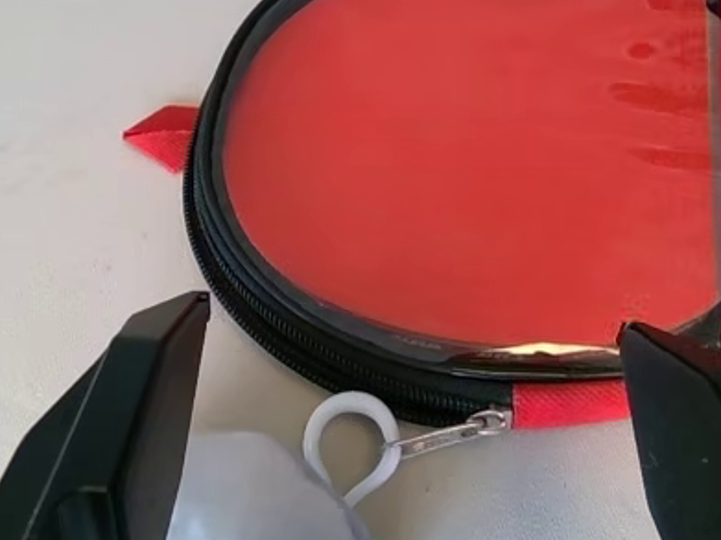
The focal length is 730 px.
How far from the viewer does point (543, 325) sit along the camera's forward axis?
0.647 feet

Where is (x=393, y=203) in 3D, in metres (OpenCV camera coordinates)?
(0.010, -0.020, 0.222)

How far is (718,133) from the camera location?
0.217 meters

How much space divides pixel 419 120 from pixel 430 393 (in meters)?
0.091

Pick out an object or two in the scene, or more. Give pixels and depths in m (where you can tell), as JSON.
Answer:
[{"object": "white ring", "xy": [349, 434]}, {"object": "ping-pong paddle", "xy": [463, 144], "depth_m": 0.229}]

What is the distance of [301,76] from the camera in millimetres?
246

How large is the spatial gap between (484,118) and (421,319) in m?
0.072

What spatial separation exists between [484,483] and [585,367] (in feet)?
0.133

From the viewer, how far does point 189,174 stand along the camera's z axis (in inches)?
9.13

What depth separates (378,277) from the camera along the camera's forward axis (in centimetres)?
21.1

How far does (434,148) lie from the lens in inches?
9.05

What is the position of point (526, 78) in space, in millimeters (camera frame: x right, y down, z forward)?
(53, -62, 237)

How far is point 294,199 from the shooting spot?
0.225m

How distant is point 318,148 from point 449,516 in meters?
0.119

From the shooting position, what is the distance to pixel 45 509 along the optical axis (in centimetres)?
7.3

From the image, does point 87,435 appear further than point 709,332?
No
